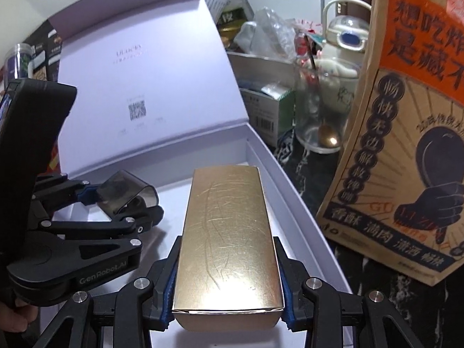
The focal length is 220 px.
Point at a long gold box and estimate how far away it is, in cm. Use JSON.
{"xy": [227, 240], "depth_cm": 9.8}
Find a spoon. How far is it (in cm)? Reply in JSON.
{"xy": [328, 136], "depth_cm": 25.4}
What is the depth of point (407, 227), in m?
0.12
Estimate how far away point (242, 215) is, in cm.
11.0
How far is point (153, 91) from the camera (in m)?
0.21
